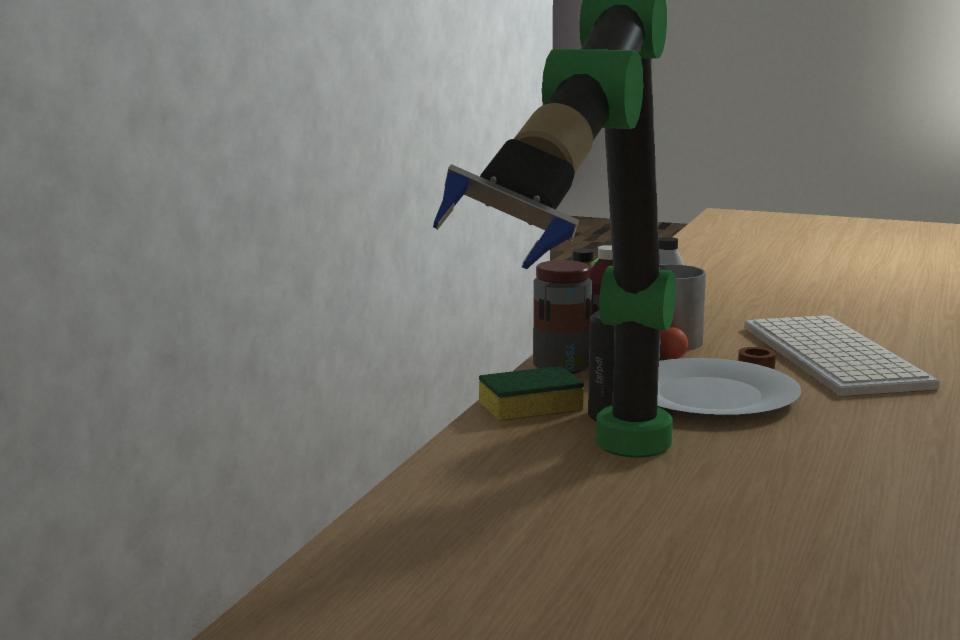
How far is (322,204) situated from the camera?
184.9 cm

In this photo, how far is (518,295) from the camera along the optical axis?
270.2 cm

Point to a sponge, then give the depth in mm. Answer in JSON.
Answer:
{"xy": [531, 393], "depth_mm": 1444}

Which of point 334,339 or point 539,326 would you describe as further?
point 334,339

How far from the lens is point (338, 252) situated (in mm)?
1911

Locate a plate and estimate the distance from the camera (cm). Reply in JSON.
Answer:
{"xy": [723, 386], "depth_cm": 154.3}

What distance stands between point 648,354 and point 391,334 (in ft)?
2.833

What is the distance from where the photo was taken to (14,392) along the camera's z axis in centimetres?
128.1

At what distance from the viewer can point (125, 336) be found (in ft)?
4.732

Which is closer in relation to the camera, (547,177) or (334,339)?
(547,177)

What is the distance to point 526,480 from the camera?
1274 mm

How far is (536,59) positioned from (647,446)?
1.505m

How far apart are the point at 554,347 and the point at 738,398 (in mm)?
239

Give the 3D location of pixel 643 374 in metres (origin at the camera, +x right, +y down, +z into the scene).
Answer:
(0.172, 0.057, 1.321)

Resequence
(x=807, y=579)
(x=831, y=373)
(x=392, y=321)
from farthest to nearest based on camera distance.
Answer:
(x=392, y=321) → (x=831, y=373) → (x=807, y=579)

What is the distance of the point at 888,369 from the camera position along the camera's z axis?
61.67 inches

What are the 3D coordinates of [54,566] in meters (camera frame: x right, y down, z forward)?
(-0.461, 0.267, 1.365)

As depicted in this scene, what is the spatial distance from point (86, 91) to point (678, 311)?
800 millimetres

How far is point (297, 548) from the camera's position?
1.879 meters
